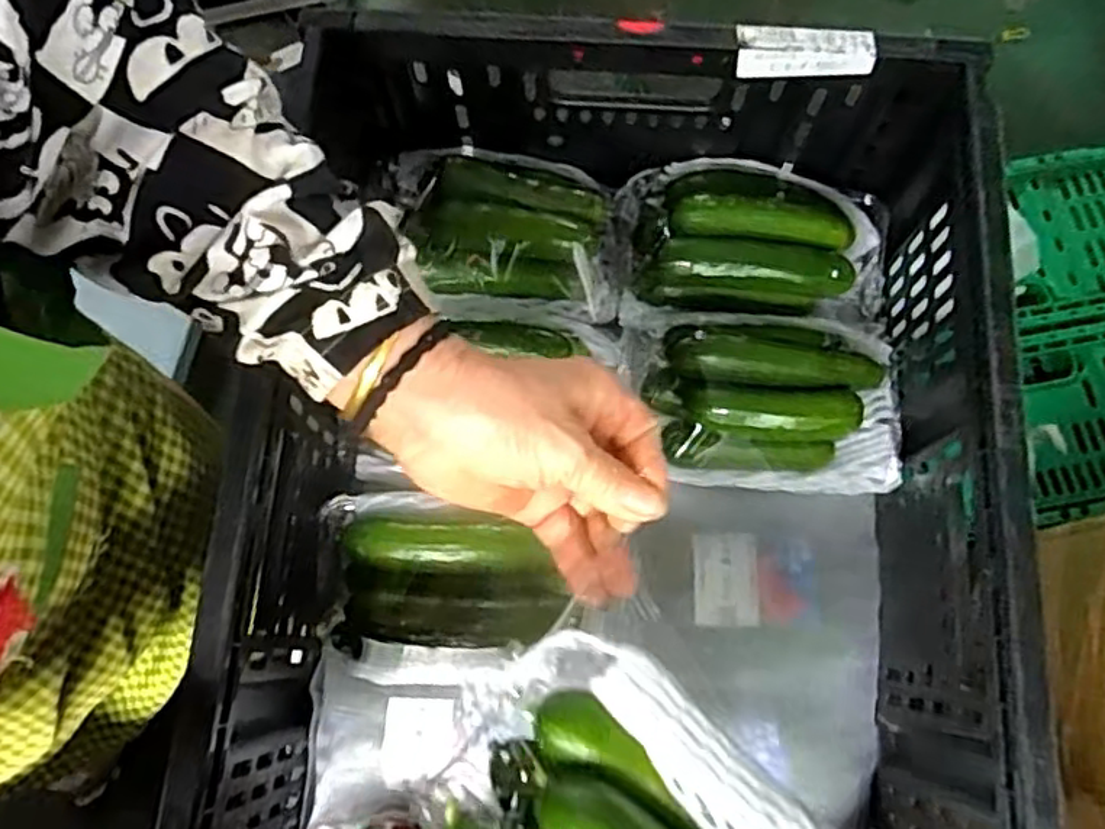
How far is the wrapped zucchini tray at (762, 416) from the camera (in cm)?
51.1
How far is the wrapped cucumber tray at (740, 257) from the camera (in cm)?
55.4
